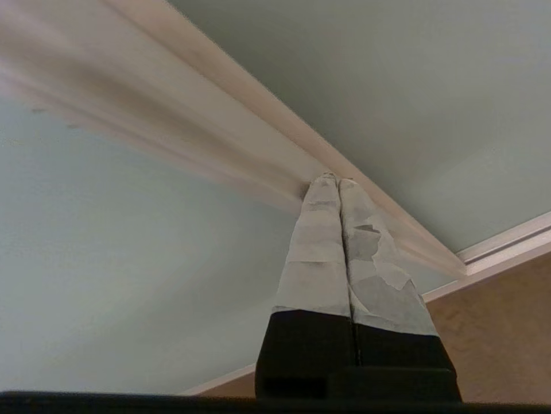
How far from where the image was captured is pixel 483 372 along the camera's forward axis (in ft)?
2.138

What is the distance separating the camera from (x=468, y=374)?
663 millimetres

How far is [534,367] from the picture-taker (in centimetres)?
61.5

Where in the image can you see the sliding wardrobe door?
(448,86)

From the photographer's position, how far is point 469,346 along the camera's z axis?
67.4 cm

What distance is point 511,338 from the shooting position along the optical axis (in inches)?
25.34
